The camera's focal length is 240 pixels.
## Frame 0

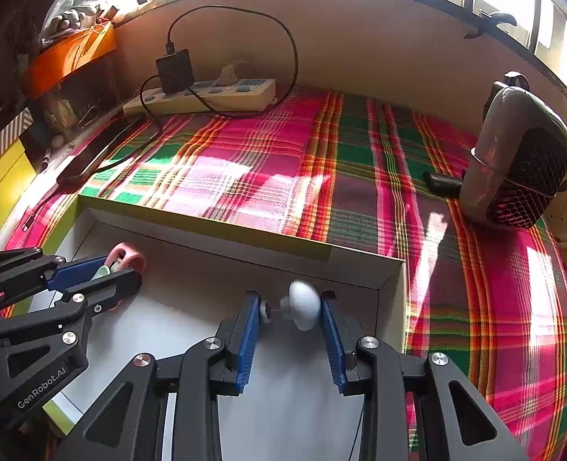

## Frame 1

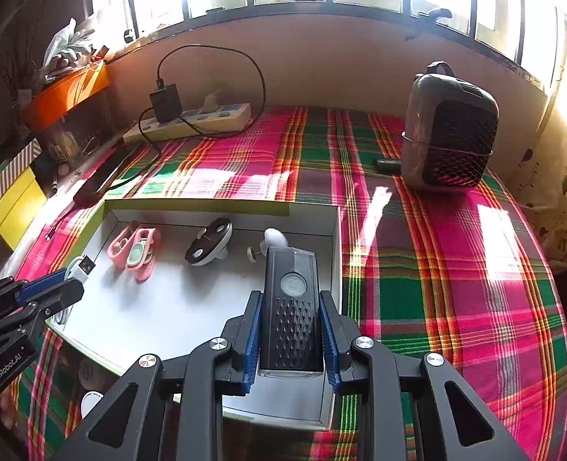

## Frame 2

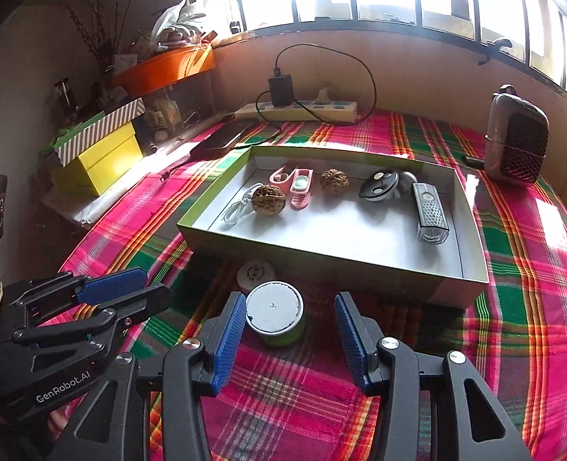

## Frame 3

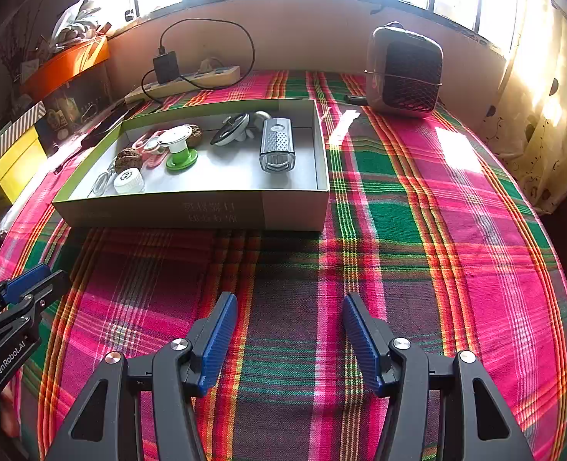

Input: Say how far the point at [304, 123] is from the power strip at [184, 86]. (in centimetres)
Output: 30
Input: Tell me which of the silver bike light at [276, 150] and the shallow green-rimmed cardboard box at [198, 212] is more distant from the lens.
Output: silver bike light
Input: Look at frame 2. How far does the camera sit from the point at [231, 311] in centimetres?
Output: 10
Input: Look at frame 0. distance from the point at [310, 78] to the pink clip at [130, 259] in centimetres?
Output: 37
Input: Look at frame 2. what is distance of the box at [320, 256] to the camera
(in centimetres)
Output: 14
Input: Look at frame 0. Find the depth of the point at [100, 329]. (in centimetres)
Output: 11
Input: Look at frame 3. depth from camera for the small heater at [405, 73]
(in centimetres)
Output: 23
